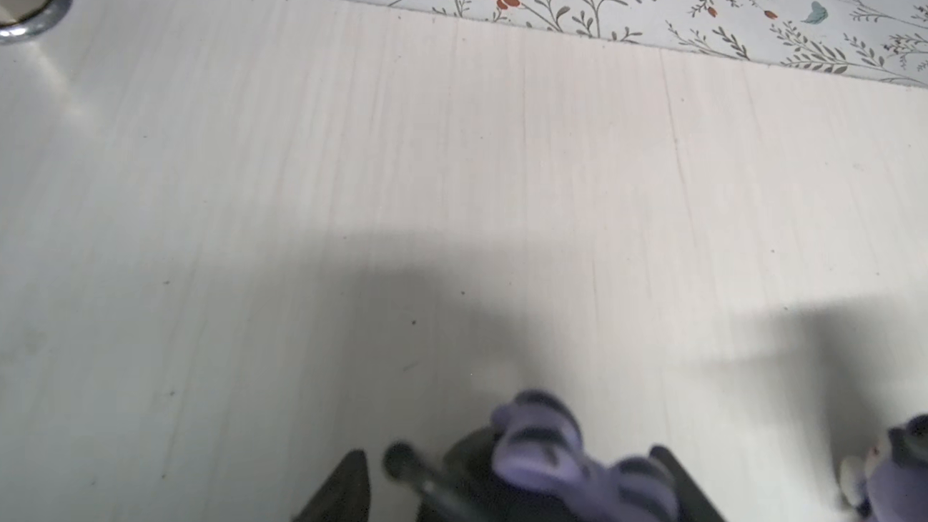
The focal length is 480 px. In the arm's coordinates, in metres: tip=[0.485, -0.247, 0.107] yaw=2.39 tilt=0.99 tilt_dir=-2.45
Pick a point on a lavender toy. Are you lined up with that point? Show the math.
Lavender toy: pixel (561, 470)
Going straight down, the gripper lands at: (502, 480)
Gap right in the image ≈ 0.002 m
Gap up in the image ≈ 0.001 m
Image right, in the arm's axes = (cos(yaw), sin(yaw)) = (cos(2.39), sin(2.39)) = (-0.731, 0.683)
Image up, in the arm's axes = (-sin(yaw), cos(yaw)) = (-0.683, -0.731)
Move = gap right × image right + gap up × image up = 0.002 × (-0.731, 0.683) + 0.001 × (-0.683, -0.731) = (-0.002, 0.001) m
Target = tip + move = (0.485, -0.247) + (-0.002, 0.001) = (0.483, -0.246) m
Distance to move = √((-0.002)² + 0.001²) = 0.002 m
Lined up (within 0.02 m)? 0.002 < 0.02, so yes
